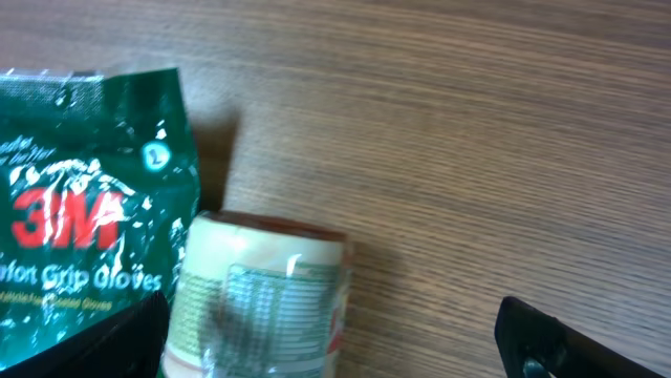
Operator: What's the straight-line gap from fingertip to the teal packet at (101, 187) in centimeters?
Robot: 14.9 cm
